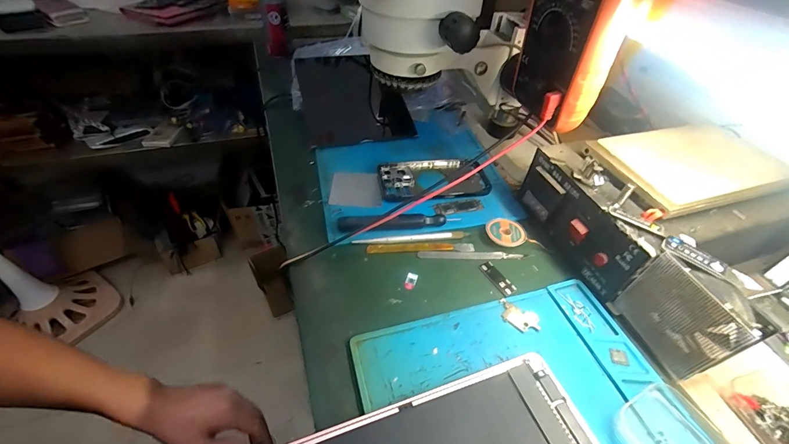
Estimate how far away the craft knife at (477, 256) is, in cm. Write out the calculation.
Edge pixels: (417, 256), (525, 256)
True size parallel to the image plane: about 12.0 cm
Apparent size = 525 - 417 = 108 px
Focal length: about 350 px
Depth = focal length * true size / apparent size = 350 * 12.0 / 108 = 38.9 cm
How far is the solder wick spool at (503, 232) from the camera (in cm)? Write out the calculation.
Edge pixels: (485, 225), (527, 239)
True size parallel to the image plane: about 5.2 cm
Apparent size = sqrt((527 - 485)^2 + (239 - 225)^2) = 44 px
Depth = focal length * true size / apparent size = 350 * 5.2 / 44 = 41.4 cm
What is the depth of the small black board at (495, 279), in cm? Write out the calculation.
Edge pixels: (483, 263), (512, 295)
True size parallel to the image plane: about 4.6 cm
Apparent size = sqrt((512 - 483)^2 + (295 - 263)^2) = 43 px
Depth = focal length * true size / apparent size = 350 * 4.6 / 43 = 37.4 cm
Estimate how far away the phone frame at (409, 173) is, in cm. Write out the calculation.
Edge pixels: (379, 183), (485, 174)
True size parallel to the image plane: about 14.4 cm
Apparent size = sqrt((485 - 379)^2 + (183 - 174)^2) = 106 px
Depth = focal length * true size / apparent size = 350 * 14.4 / 106 = 47.5 cm
